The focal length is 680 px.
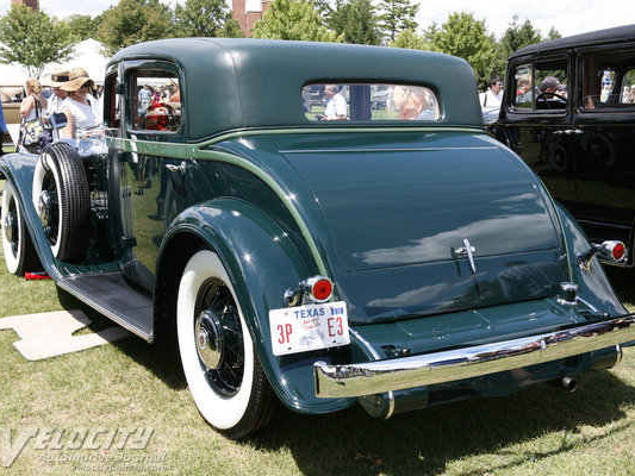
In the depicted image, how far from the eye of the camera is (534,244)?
3.14 metres

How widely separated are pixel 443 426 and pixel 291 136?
1.61 meters

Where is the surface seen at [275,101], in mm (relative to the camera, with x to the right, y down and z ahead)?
(-212, -695, 3453)

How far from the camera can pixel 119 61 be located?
4.38 metres

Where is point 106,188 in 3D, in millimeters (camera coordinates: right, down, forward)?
(-1470, -345, 4756)

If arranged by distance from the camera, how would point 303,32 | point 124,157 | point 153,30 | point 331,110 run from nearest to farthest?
point 331,110
point 124,157
point 303,32
point 153,30

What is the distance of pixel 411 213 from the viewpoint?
9.81ft

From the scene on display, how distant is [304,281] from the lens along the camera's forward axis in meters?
2.65

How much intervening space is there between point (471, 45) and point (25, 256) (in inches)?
2017

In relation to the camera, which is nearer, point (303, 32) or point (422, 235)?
point (422, 235)

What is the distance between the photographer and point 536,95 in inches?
248

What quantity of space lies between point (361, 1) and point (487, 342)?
254ft

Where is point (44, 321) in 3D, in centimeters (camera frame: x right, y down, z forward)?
(-195, 60, 490)

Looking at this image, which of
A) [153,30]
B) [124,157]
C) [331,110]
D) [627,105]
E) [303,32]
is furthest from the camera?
[153,30]

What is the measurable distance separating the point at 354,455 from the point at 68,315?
2.88m

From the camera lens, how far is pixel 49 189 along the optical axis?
5112mm

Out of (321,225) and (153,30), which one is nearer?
(321,225)

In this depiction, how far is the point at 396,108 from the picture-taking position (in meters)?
3.80

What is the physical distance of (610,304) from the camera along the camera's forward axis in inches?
124

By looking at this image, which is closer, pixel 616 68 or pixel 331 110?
pixel 331 110

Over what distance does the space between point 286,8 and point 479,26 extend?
16677mm

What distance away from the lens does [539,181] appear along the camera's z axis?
3406 millimetres

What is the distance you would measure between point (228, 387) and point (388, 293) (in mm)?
940
